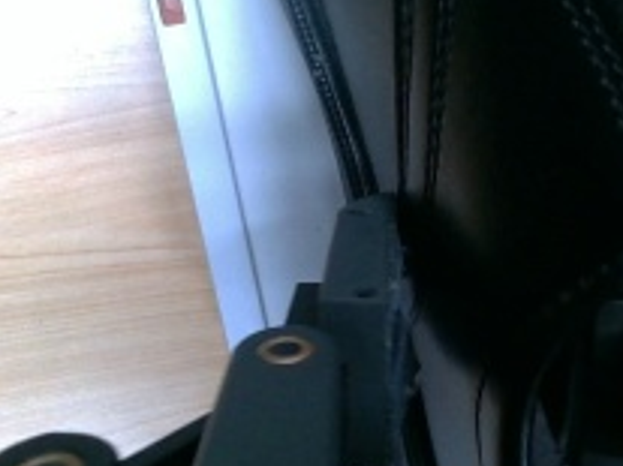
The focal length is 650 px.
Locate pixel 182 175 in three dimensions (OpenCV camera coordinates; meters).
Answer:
(-0.059, -0.027, 0.314)

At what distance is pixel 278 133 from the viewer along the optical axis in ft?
1.022

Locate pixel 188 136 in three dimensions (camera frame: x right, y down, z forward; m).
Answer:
(-0.055, -0.044, 0.306)

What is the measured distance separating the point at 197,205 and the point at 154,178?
23 mm

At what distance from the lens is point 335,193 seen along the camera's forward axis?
32.2cm

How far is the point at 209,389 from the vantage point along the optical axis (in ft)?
1.100

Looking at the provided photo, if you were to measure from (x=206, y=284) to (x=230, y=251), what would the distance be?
0.072 ft

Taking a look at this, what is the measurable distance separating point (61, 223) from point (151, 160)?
4.9cm

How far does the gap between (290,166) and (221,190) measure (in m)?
0.034

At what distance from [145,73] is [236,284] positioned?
0.105 meters

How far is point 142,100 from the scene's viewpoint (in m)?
0.304

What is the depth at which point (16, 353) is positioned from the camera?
315mm

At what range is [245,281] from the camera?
0.321 metres

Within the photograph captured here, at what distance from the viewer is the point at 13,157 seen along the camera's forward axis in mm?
300

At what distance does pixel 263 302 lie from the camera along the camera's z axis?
326mm

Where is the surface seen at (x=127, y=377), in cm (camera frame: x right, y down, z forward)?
(-8.7, 7.0, 32.7)

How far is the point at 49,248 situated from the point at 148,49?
100 mm

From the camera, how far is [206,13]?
29.5 centimetres
